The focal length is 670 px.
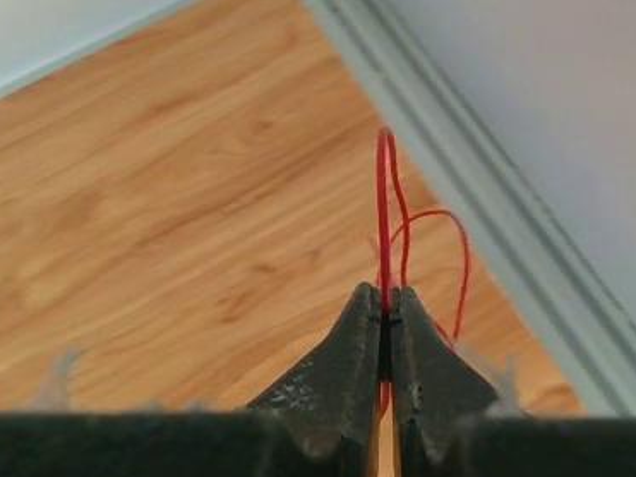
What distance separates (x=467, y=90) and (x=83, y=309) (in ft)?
1.150

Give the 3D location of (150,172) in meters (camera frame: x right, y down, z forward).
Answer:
(-0.134, -0.053, 0.552)

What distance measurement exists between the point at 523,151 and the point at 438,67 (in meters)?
0.126

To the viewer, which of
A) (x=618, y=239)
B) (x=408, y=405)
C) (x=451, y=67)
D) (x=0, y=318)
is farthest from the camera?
(x=451, y=67)

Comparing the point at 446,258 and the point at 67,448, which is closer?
the point at 67,448

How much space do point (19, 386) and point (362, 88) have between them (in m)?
0.341

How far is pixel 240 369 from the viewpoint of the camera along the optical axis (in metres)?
0.478

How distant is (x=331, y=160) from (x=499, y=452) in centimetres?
50.2

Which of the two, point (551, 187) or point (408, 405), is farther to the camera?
point (551, 187)

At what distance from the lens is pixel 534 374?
1.446 feet

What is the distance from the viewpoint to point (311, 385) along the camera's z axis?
3.56 inches

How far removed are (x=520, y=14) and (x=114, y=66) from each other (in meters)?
0.363

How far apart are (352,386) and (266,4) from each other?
0.562 metres

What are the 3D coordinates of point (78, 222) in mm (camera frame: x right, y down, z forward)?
(-187, -13, 545)

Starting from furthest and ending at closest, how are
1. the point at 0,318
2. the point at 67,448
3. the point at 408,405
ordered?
the point at 0,318
the point at 408,405
the point at 67,448

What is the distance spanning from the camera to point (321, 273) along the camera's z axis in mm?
495

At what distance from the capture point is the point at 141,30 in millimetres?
612

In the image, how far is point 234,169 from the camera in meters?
0.541

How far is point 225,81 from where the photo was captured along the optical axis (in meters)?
0.575

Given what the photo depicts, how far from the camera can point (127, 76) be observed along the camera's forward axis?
593 millimetres

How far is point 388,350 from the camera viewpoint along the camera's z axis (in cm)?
11.0

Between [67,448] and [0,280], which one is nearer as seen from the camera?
[67,448]

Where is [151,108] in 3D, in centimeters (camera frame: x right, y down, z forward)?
(-13.9, -10.9, 57.6)
